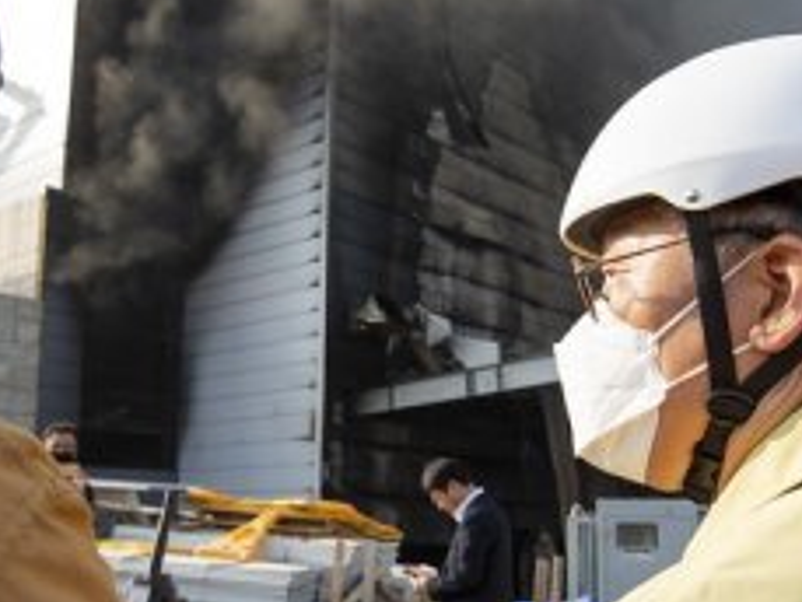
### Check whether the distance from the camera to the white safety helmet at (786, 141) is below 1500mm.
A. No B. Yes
B.

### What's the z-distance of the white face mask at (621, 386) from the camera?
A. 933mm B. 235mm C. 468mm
A.

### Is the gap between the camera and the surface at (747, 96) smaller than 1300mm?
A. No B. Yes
B.

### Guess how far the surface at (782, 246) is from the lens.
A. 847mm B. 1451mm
A.

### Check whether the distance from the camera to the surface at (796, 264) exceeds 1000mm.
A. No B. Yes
A.

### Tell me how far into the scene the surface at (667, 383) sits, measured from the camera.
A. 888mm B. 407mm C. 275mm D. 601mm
A.

